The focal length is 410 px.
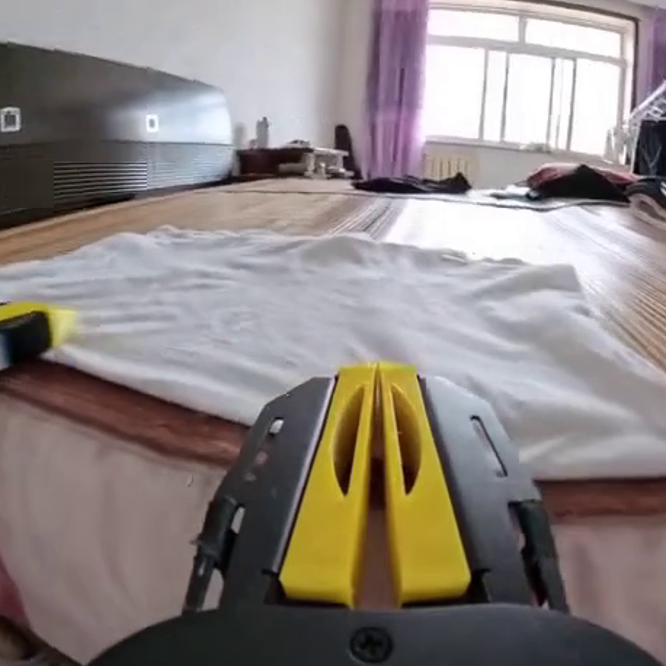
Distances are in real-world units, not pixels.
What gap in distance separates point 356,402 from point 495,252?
0.530 m

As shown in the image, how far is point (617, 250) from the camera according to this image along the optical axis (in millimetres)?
587

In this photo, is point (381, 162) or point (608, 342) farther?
point (381, 162)

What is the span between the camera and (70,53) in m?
1.228

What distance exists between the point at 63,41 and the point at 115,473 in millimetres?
1914

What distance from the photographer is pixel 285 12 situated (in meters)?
2.849

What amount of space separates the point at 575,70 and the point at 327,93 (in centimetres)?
294.4

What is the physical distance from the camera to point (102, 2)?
1318mm

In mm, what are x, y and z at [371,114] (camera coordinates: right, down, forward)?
(402, -2511, 4304)

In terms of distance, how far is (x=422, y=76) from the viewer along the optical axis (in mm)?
3994

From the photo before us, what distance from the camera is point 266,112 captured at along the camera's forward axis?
116.46 inches

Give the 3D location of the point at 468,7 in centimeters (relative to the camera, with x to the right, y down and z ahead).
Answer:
(150.8, -382.9, 372.9)

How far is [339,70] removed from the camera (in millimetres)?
4242

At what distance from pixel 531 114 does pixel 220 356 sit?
16.795ft

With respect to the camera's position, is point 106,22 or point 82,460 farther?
point 106,22

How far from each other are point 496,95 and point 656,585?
5166 millimetres

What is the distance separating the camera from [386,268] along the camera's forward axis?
0.447 metres

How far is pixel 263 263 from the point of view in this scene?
0.454 meters

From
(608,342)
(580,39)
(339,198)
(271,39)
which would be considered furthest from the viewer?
(580,39)

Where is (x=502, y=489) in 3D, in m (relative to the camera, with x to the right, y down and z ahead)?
(0.032, 0.031, 0.072)

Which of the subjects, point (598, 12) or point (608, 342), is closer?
point (608, 342)

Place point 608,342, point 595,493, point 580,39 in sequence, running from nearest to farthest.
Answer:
point 595,493, point 608,342, point 580,39

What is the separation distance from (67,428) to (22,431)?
1.46 inches
